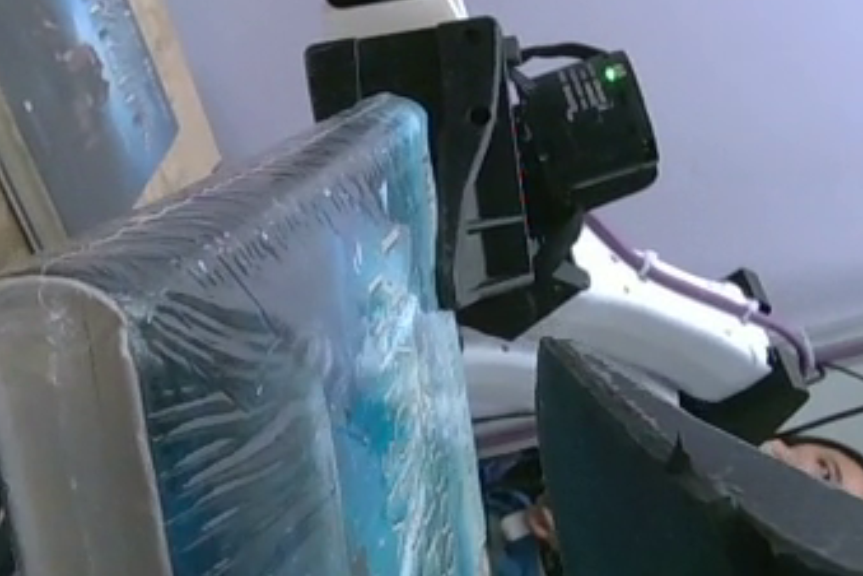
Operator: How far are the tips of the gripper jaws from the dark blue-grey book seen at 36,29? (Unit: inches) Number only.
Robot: 14.5
